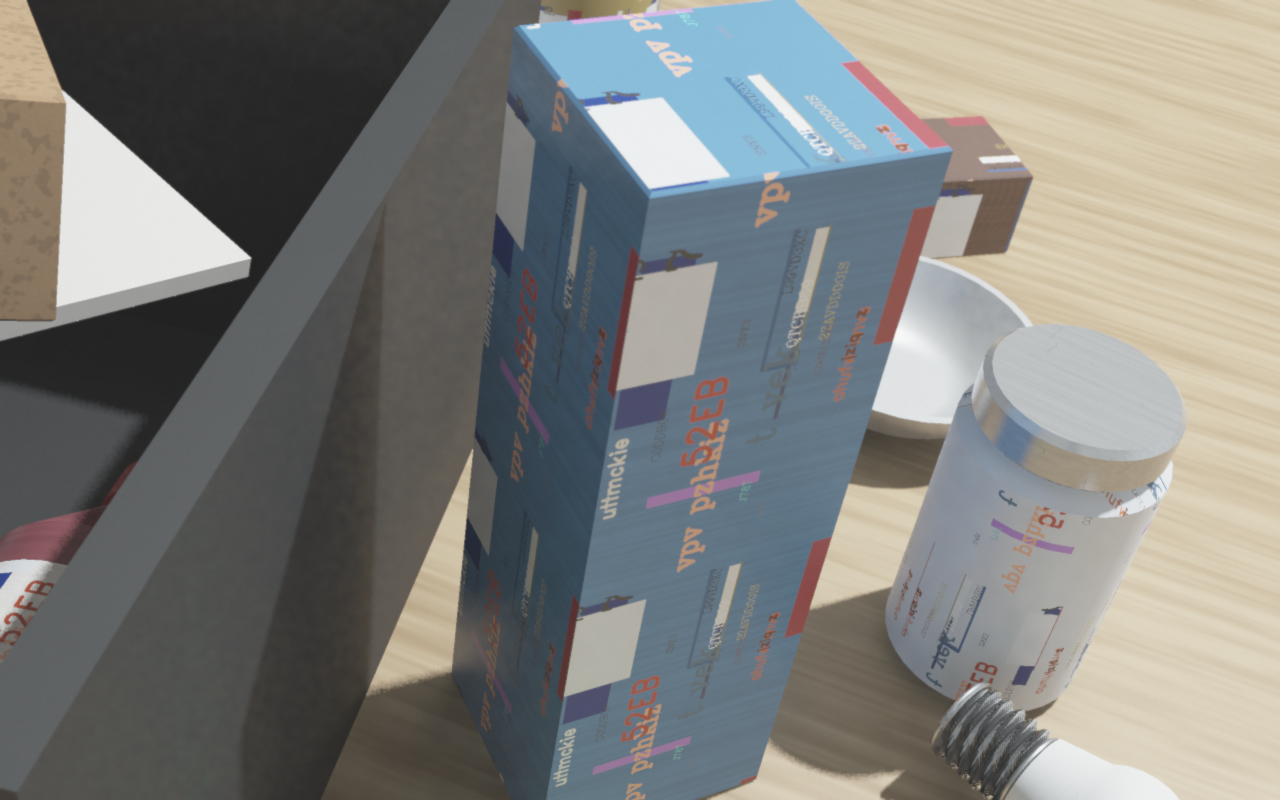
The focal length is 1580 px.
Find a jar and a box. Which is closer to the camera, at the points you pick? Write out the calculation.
Jar: at (1034, 512), depth ≈ 41.6 cm
Box: at (674, 385), depth ≈ 31.7 cm
Comparison: 31.7 < 41.6
Closer: box
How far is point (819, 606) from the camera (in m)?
0.496
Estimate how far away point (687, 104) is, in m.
0.306
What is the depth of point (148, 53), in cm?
48.1
